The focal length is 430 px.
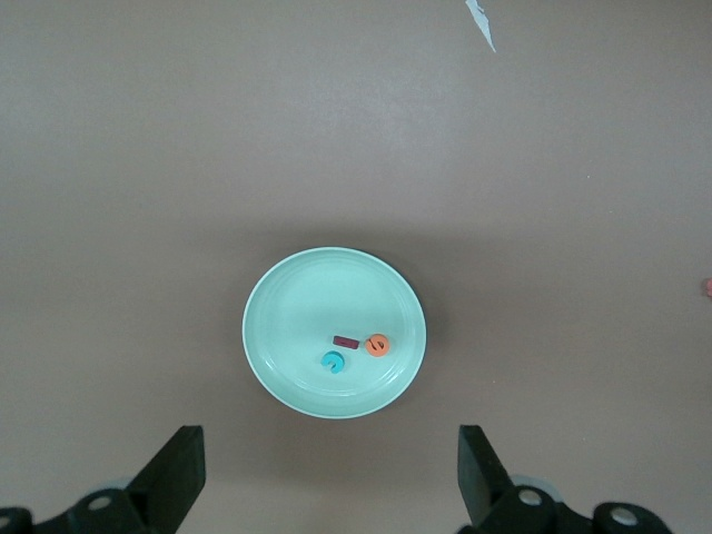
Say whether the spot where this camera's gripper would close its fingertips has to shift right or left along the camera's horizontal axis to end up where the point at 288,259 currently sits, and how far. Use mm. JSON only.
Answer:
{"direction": "left", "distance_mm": 63}

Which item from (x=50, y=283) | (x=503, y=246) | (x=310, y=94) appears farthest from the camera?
(x=50, y=283)

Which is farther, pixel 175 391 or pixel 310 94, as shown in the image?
pixel 175 391

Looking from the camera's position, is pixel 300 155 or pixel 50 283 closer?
pixel 300 155

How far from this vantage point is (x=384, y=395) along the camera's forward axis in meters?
0.483

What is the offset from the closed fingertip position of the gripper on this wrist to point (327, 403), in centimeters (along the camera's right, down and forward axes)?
(-2.6, 8.8, 33.0)

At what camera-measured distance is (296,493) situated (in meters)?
0.545

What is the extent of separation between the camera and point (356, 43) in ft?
1.376

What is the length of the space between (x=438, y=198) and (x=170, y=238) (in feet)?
0.966

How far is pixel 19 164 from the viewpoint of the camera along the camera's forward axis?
460 mm

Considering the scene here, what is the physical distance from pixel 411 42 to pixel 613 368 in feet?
1.368

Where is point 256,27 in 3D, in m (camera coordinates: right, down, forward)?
(-0.101, -0.240, 0.419)

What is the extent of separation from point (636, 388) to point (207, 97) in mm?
571

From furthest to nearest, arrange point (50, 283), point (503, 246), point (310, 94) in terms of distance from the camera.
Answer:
point (50, 283) → point (503, 246) → point (310, 94)

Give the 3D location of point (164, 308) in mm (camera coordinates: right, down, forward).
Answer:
(-224, 42, 493)

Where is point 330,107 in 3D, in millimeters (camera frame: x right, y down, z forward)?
(-29, -166, 434)

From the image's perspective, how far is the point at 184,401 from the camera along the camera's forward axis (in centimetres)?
52.0

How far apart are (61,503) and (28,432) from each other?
108 mm

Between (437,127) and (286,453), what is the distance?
1.374ft

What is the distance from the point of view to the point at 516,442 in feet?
1.689

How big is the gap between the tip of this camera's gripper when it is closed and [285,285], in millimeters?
319

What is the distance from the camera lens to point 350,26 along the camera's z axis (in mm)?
416

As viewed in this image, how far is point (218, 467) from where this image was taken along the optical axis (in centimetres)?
54.0

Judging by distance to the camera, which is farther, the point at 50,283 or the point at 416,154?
the point at 50,283

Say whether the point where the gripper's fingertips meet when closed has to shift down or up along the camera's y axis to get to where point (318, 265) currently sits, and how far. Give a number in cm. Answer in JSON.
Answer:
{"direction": "up", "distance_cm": 6.9}

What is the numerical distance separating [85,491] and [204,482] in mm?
550

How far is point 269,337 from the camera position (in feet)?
1.591
